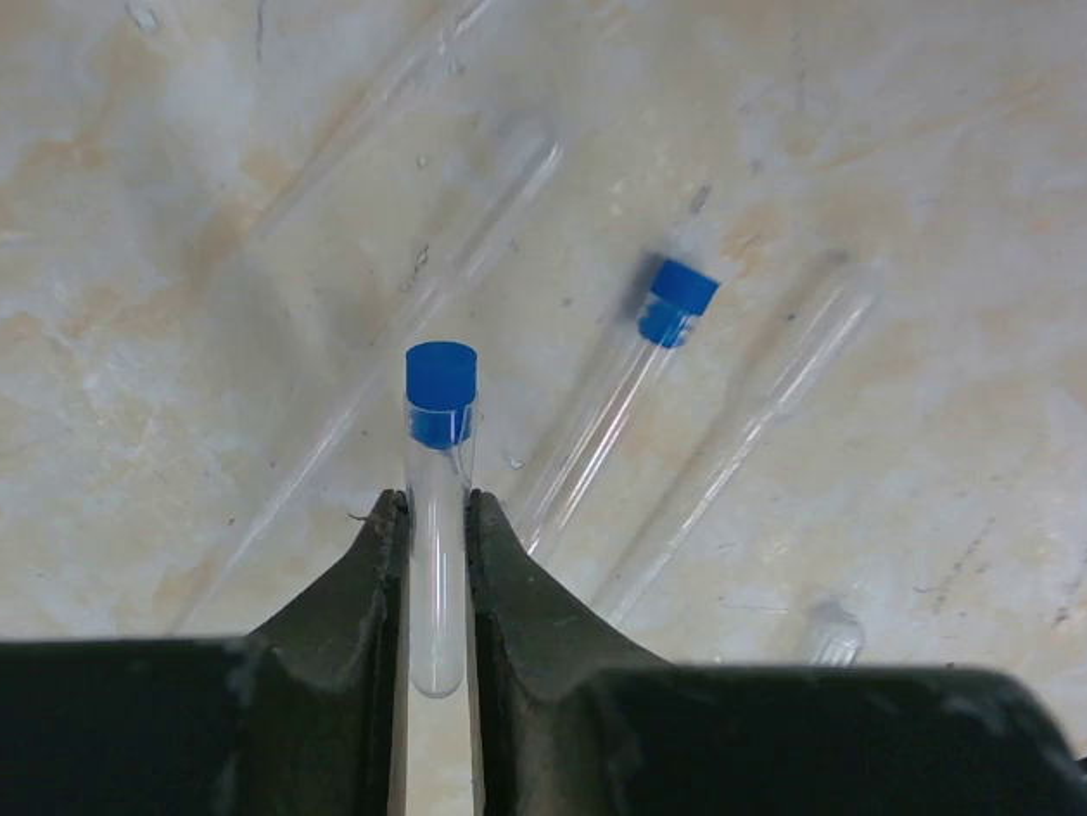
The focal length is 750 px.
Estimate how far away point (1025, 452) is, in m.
0.19
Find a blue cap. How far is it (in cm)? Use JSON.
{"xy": [441, 362], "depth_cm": 13.1}
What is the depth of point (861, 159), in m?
0.16
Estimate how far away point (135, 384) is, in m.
0.16
